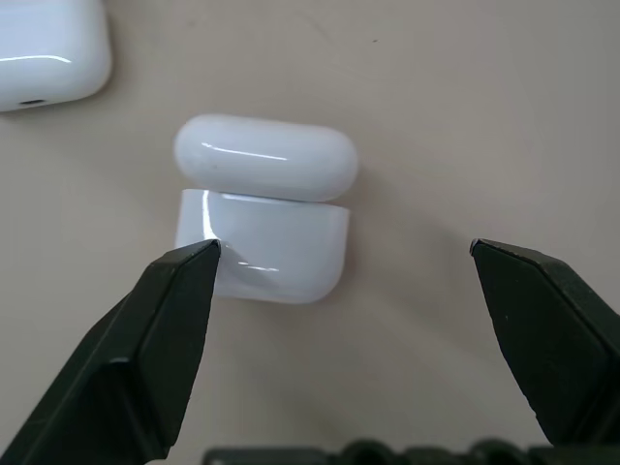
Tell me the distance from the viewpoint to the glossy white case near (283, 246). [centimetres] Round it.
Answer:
11 centimetres
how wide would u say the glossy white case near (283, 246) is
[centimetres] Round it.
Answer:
3 centimetres
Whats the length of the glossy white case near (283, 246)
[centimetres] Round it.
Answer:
5 centimetres
